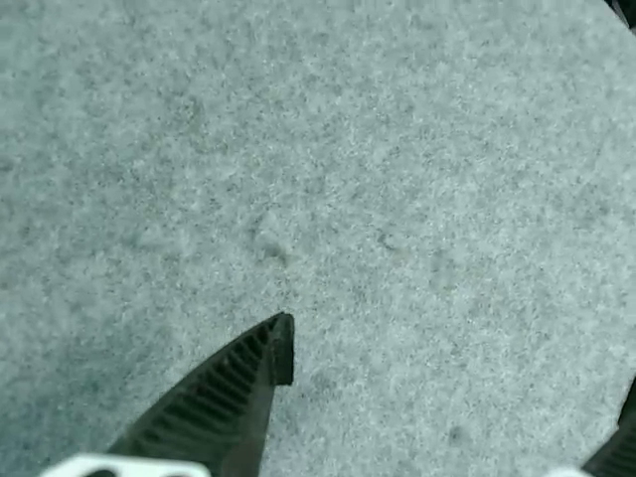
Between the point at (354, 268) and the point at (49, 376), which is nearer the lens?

point at (49, 376)

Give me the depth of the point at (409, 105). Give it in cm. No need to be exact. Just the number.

23

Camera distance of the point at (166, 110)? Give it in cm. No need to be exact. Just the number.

20

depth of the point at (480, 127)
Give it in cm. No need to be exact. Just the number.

24

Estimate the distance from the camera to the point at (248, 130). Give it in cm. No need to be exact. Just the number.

20

